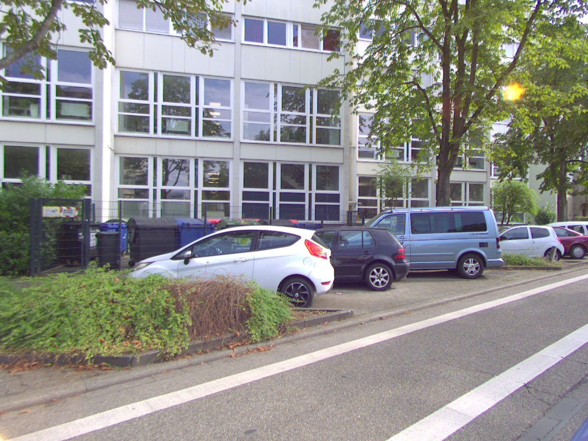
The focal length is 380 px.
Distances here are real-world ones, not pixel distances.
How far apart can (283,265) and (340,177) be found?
43.2 ft

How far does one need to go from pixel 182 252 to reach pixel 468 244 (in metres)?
7.68

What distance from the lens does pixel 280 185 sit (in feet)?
61.1

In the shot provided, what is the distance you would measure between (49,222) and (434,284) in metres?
10.4

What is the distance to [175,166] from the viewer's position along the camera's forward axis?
22232 mm

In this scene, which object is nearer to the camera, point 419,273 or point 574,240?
point 419,273

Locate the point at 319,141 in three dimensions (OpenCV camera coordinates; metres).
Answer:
(1.39, -4.20, 21.13)

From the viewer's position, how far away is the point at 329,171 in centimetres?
2136

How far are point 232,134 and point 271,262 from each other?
1257cm

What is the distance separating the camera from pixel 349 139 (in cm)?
2376

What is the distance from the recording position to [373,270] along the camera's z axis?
853cm

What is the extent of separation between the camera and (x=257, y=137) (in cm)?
2272

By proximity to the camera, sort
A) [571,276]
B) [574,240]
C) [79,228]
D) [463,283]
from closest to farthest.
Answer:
[463,283] < [79,228] < [571,276] < [574,240]

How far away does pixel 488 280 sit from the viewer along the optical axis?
31.7 ft

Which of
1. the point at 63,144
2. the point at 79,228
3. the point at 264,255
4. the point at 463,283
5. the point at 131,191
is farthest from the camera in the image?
the point at 131,191

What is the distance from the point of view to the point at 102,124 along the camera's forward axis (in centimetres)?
1526

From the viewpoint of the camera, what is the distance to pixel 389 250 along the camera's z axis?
8624 millimetres

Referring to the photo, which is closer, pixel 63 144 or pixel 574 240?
pixel 63 144

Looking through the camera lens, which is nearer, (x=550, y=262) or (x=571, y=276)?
(x=571, y=276)

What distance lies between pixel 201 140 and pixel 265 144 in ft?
9.83

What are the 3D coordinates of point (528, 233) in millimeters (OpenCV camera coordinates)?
(9448, 494, 15205)

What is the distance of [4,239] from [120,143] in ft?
29.0

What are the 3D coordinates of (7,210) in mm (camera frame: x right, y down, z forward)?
(-7203, -236, 9788)
